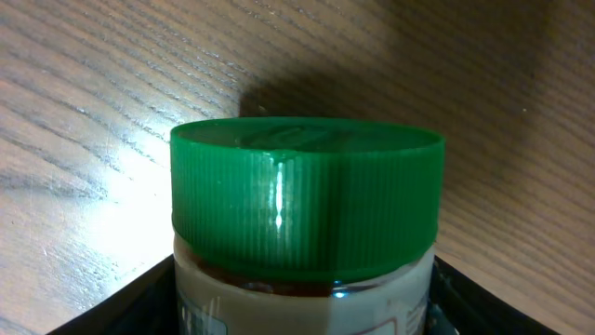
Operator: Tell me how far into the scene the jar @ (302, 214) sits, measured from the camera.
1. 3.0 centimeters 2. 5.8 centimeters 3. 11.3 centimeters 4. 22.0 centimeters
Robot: 2
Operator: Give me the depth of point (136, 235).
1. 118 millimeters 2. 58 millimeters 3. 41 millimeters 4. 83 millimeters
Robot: 1
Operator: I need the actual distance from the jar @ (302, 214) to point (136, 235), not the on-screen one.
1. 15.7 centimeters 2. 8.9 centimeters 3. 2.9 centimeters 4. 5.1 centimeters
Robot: 2
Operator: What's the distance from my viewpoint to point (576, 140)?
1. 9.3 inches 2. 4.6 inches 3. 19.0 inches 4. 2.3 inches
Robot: 2
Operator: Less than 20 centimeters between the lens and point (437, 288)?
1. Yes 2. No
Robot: 1
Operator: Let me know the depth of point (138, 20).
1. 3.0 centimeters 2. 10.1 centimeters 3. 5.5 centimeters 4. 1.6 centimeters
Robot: 2
